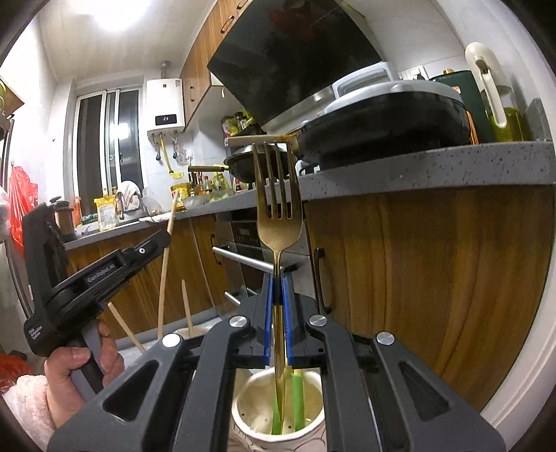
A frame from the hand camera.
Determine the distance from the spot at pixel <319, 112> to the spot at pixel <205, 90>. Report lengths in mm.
757 millimetres
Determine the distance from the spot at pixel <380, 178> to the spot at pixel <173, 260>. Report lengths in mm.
1284 millimetres
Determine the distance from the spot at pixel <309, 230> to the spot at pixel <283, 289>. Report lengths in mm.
324 millimetres
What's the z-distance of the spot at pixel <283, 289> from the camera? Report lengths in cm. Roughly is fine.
11 centimetres
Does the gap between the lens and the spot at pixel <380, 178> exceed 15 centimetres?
Yes
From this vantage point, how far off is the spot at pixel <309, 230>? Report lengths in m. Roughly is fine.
0.42 metres
